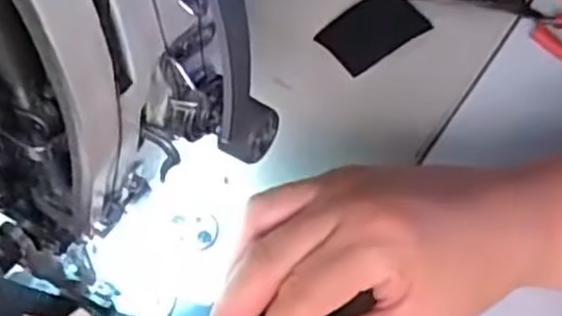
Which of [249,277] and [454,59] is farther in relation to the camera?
[454,59]

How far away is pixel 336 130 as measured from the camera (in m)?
0.400

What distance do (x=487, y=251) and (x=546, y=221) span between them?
2.7 cm

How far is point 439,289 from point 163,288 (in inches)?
5.29

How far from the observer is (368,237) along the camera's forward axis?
0.285 metres

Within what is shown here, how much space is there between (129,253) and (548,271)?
0.628 feet

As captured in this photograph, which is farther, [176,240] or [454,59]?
[454,59]

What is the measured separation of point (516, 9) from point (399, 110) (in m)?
0.100

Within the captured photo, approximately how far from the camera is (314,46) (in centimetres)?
43.1

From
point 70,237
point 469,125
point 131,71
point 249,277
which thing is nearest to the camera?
point 131,71

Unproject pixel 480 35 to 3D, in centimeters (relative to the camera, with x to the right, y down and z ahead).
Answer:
(11.1, -6.8, 43.8)

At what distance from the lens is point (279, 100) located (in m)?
0.408

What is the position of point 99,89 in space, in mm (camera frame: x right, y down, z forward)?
(-47, -18, 198)

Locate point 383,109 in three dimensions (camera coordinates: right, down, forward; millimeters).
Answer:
(54, -26, 410)

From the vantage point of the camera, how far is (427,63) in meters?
0.428

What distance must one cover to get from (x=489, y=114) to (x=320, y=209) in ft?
0.472

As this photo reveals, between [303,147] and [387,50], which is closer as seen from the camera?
[303,147]

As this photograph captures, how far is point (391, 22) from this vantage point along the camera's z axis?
43.9 cm

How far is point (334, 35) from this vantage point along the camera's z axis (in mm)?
435

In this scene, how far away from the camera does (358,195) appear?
0.300m

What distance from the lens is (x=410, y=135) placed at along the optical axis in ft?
1.317

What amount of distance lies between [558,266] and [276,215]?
11.5cm

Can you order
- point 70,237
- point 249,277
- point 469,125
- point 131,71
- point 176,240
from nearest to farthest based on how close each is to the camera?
1. point 131,71
2. point 70,237
3. point 249,277
4. point 176,240
5. point 469,125
